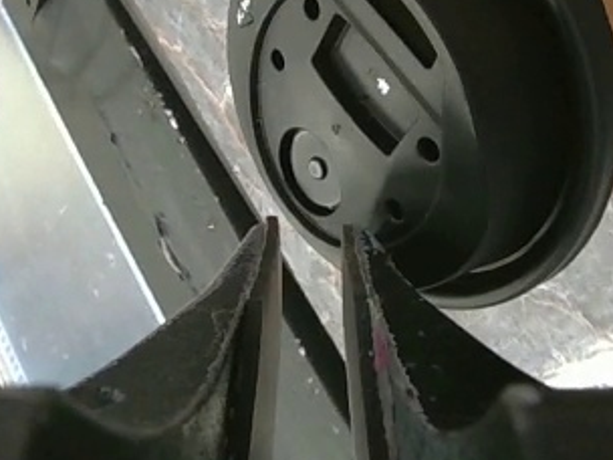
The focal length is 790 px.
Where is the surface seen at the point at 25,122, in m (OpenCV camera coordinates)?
(-0.205, -0.079, 0.574)

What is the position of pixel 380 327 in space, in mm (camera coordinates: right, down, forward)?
(9, 12, 98)

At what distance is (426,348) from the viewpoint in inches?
3.57

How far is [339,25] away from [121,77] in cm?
32.1

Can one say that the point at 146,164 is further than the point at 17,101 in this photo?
No

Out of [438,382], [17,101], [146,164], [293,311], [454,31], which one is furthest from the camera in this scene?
[17,101]

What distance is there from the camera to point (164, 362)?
0.286ft

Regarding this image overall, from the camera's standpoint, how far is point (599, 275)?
0.239 metres

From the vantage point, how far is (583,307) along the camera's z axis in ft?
0.813

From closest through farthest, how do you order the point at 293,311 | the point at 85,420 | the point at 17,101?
1. the point at 85,420
2. the point at 293,311
3. the point at 17,101

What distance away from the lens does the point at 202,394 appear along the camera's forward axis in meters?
0.077

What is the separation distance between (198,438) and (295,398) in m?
0.344

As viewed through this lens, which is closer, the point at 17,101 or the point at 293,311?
the point at 293,311

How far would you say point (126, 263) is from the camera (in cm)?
50.8

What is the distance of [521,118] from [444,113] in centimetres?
1.2

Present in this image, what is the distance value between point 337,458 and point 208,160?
0.157 m

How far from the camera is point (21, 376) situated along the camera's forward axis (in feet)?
2.591

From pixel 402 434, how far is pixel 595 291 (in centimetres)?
19.2

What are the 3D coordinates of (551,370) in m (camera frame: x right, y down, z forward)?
(0.082, 0.046, 0.267)

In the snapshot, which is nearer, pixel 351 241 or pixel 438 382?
pixel 438 382

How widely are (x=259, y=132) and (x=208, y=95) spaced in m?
0.215

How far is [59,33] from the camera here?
18.77 inches

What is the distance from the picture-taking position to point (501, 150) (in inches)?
4.64
